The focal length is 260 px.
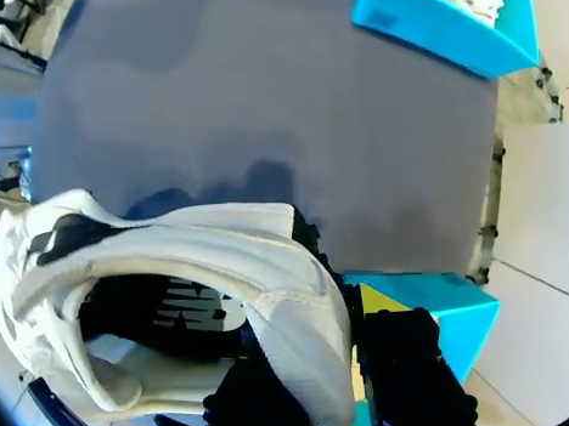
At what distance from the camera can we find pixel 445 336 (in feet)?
1.322

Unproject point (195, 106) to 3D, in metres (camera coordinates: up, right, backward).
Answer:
(0.153, -0.140, -0.343)

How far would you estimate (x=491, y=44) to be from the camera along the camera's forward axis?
0.220m

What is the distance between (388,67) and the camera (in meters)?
0.335

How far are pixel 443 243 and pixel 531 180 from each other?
1.082 metres

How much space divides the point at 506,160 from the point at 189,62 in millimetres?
1588

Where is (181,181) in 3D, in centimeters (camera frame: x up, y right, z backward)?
(4.4, -15.9, -36.7)

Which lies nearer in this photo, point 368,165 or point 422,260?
point 368,165

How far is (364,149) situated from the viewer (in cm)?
36.5

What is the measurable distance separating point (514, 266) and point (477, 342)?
1149mm

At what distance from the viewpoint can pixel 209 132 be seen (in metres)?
0.353

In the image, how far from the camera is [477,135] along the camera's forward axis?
363 mm

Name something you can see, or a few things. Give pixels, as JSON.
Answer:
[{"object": "shoe", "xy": [180, 271]}]

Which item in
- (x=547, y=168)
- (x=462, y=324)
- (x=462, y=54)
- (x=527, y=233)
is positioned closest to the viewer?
(x=462, y=54)

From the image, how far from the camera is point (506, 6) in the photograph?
0.222m

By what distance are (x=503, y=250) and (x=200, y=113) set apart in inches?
63.69

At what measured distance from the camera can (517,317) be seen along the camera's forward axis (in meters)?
0.900

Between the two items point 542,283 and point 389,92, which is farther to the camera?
point 542,283
